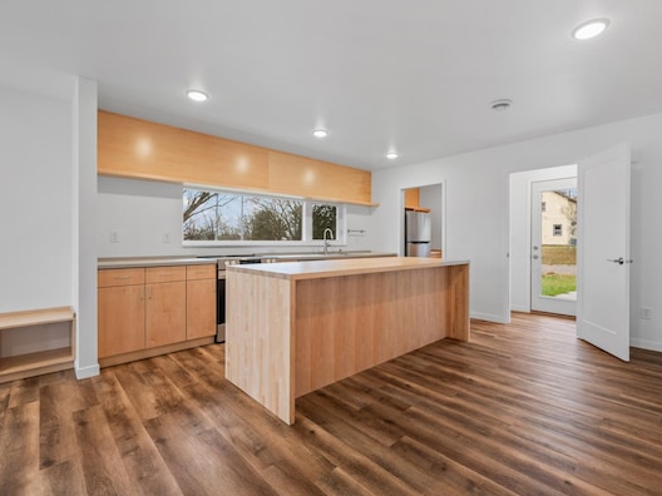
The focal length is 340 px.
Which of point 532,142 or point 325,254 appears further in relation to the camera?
point 325,254

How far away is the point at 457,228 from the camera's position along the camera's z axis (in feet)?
16.4

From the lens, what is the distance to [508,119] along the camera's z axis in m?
3.50

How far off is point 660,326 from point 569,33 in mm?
3176

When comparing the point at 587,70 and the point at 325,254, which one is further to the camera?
the point at 325,254

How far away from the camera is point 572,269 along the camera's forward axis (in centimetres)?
527

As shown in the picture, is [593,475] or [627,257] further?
[627,257]

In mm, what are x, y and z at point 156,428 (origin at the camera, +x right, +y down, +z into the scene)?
(-1039, 1079, 2069)

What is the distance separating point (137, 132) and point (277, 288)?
8.79ft

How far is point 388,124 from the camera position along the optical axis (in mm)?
3764

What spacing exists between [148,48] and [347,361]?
8.95ft

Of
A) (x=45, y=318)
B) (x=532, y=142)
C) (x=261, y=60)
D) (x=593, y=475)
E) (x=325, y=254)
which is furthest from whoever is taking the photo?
(x=325, y=254)

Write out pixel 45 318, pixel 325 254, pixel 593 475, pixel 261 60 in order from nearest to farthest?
pixel 593 475 < pixel 261 60 < pixel 45 318 < pixel 325 254

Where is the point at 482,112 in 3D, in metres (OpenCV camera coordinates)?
(1.53, -1.37, 3.32)

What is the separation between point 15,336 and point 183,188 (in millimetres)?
2058

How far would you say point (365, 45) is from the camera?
2225 millimetres

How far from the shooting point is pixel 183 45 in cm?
229

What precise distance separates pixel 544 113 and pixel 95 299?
4.50 meters

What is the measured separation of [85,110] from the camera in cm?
278

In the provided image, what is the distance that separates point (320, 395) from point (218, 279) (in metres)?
1.83

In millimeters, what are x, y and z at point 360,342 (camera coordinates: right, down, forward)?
(257, 807, 2888)

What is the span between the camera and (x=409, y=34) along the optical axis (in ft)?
6.83

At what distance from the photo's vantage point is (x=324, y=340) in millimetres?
2601
